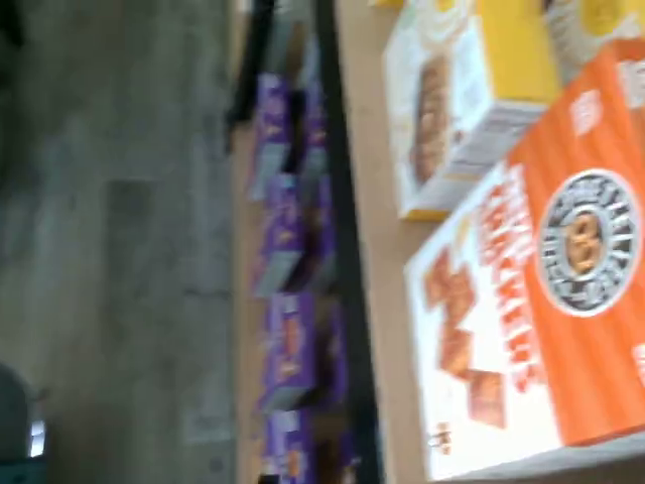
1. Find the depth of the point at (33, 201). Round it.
113 centimeters
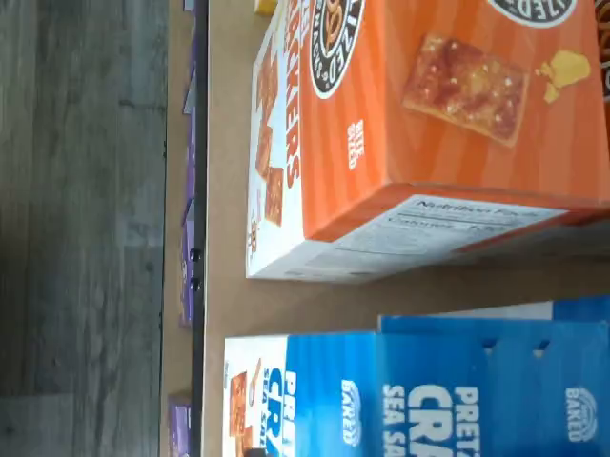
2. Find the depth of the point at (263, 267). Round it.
30 centimeters
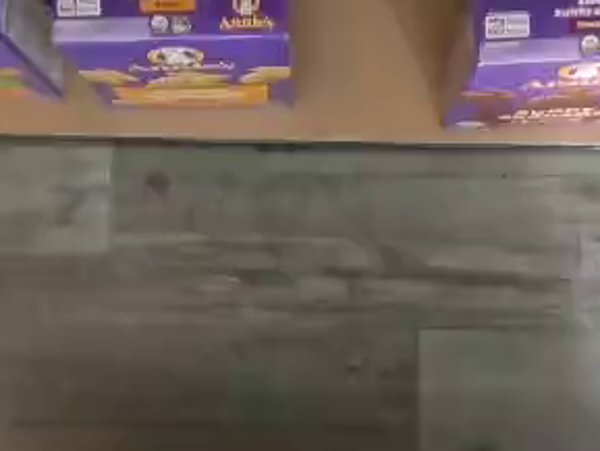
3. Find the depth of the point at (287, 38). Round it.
74 centimeters
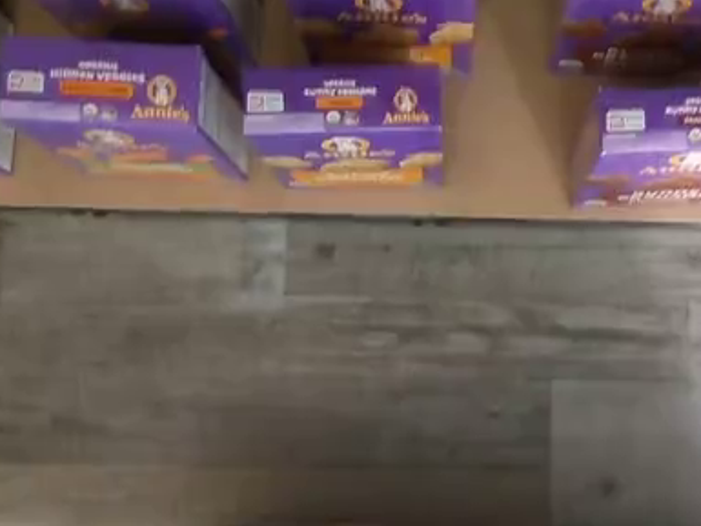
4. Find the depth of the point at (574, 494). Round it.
97 centimeters
